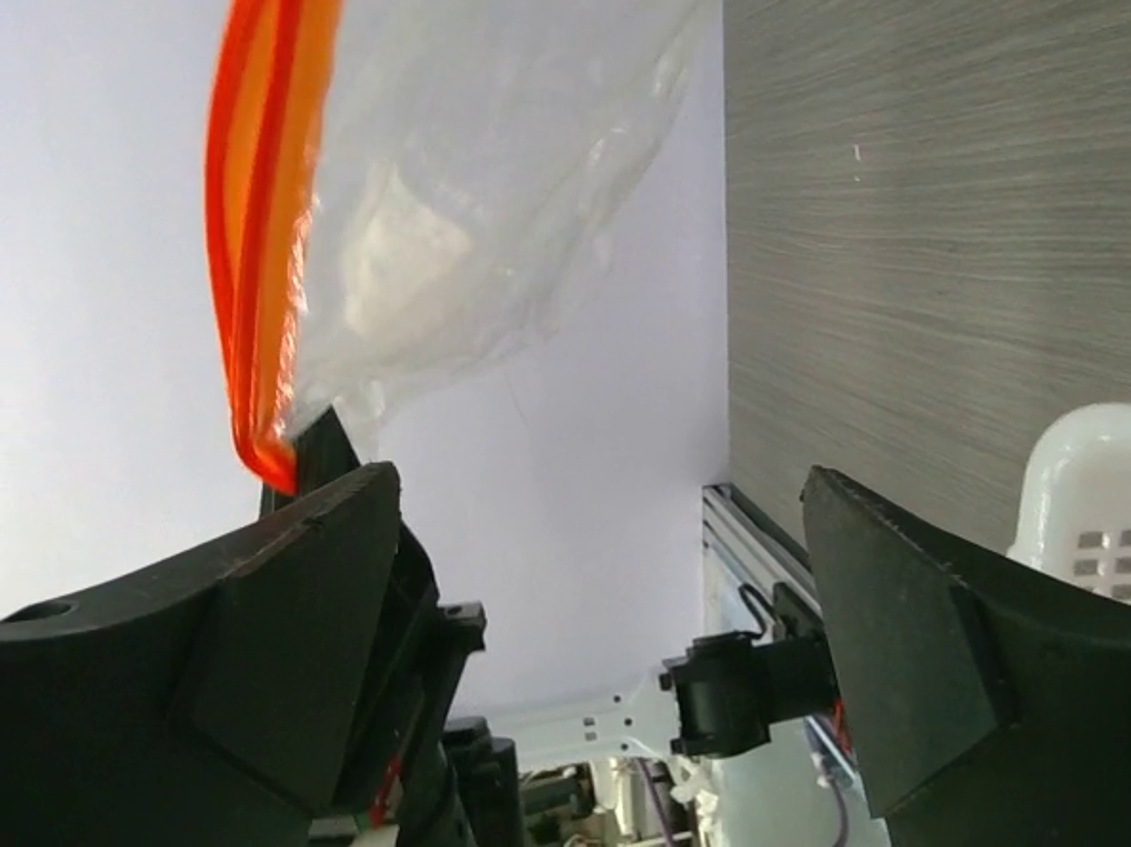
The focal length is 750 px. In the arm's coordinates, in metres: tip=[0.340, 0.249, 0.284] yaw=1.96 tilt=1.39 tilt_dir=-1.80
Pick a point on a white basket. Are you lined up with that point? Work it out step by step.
White basket: pixel (1118, 505)
Spot straight below the gripper: right of the picture
Error right in the picture: about -0.040 m
Error up in the picture: about -0.040 m
Picture right, in the arm's axes = (cos(yaw), sin(yaw)) = (cos(1.96), sin(1.96)) = (-0.379, 0.925)
Picture up, in the arm's axes = (-sin(yaw), cos(yaw)) = (-0.925, -0.379)
Move = error right * picture right + error up * picture up = -0.040 * (-0.379, 0.925) + (-0.040) * (-0.925, -0.379) = (0.052, -0.022) m
Target = tip + move = (0.340, 0.249) + (0.052, -0.022) = (0.392, 0.227) m
Distance to move = sqrt(0.052^2 + (-0.022)^2) = 0.056 m
Lined up (within 0.02 m)? 0.056 >= 0.02, so no
